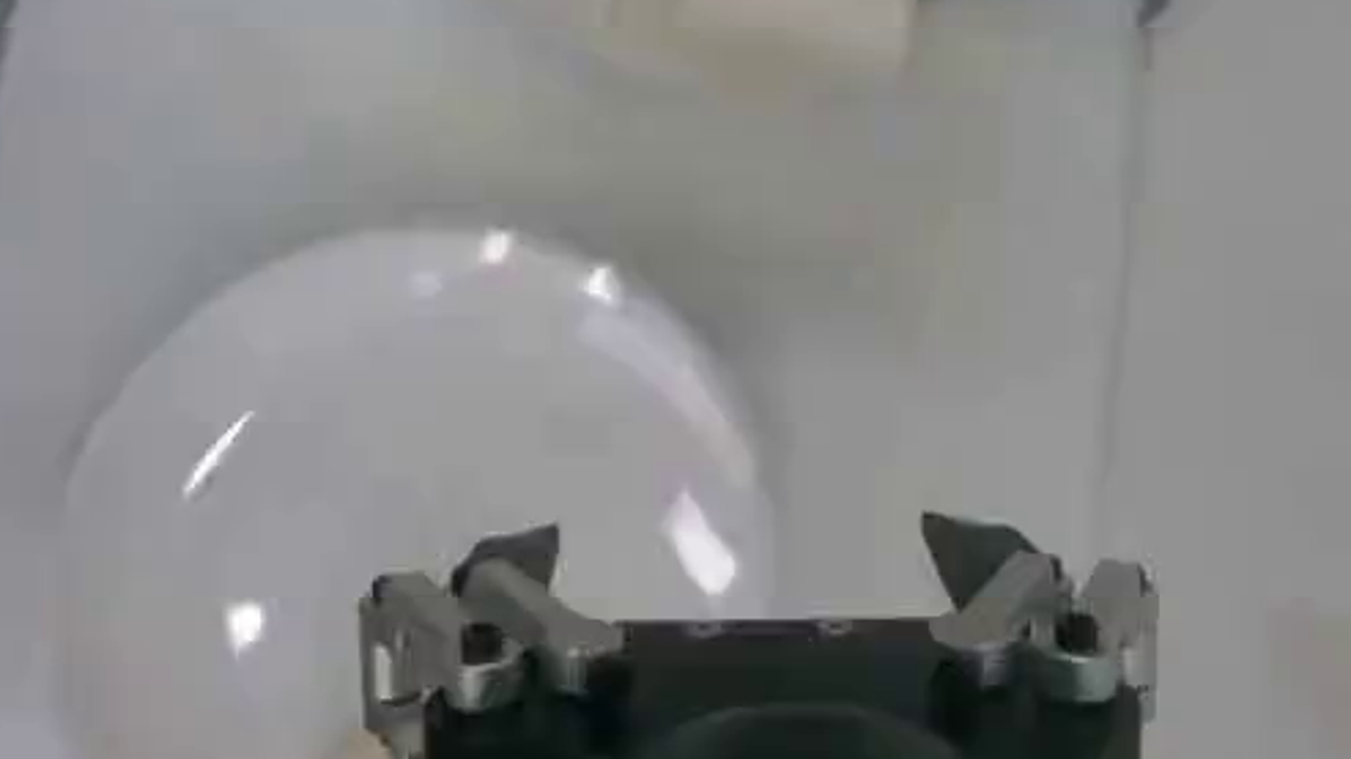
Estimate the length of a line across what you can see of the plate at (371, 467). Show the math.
True size ≈ 29.7 cm
Edge pixels: (67, 615), (714, 359)
Size in pixels = sqrt((714 - 67)^2 + (615 - 359)^2) = 696 px
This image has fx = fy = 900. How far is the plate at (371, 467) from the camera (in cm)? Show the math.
Distance from the camera = focal length * true size / size in pixels = 900 * 29.7 / 696 = 38.4 cm
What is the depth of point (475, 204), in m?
0.435
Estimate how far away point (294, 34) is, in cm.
41.4
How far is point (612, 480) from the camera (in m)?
0.442
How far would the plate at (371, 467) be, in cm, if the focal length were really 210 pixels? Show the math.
Distance from the camera = focal length * true size / size in pixels = 210 * 29.7 / 696 = 9.0 cm
